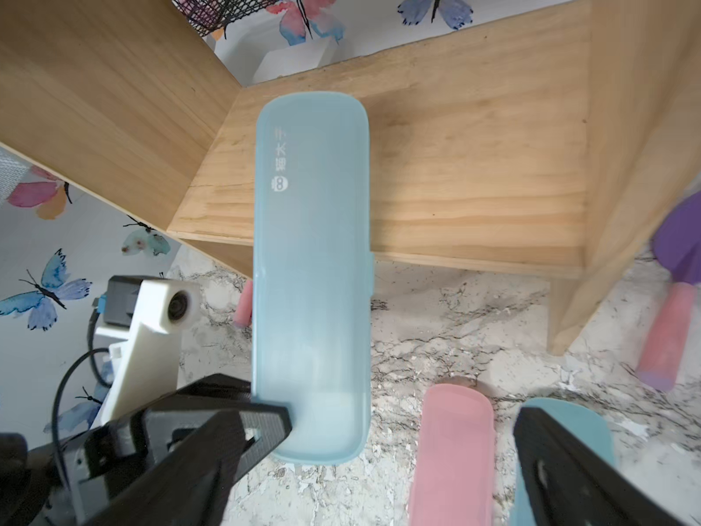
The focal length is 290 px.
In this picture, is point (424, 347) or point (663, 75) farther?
point (424, 347)

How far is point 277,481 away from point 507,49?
0.496 metres

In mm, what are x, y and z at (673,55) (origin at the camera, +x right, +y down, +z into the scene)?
(75, -45, 63)

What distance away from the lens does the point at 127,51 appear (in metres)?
0.290

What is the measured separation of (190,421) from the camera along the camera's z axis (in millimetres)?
174

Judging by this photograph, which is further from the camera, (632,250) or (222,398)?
(222,398)

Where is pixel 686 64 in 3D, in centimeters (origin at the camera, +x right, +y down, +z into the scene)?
(7.1, -3.9, 5.7)

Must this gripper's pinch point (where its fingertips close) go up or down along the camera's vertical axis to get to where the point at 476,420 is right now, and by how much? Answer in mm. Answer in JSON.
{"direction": "down", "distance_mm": 101}

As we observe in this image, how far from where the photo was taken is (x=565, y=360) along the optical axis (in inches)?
11.64

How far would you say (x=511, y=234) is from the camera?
160mm

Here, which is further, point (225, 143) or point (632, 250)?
point (225, 143)

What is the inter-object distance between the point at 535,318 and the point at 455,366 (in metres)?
0.104

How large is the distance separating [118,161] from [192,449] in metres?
0.309

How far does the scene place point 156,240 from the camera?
0.743 meters

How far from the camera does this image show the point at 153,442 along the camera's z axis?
0.594 feet

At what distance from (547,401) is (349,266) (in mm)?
250

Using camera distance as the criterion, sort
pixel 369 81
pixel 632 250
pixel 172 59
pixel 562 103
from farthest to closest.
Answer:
pixel 172 59 > pixel 369 81 > pixel 562 103 > pixel 632 250

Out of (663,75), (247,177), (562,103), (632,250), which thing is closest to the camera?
(663,75)

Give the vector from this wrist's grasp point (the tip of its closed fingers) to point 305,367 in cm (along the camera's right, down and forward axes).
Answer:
(-3.4, 1.0, 8.8)

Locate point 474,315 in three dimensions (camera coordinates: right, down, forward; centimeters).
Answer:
(15.5, 6.1, 35.5)

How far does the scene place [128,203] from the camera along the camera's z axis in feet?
0.993

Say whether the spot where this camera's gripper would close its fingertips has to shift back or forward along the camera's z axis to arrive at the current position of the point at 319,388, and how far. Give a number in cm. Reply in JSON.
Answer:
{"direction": "forward", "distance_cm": 8.4}

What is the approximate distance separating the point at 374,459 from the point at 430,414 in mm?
86

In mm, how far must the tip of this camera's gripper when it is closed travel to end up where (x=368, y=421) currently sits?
90

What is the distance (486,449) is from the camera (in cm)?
29.6

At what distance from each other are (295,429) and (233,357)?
0.365m

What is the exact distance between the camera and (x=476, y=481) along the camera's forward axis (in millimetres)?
291
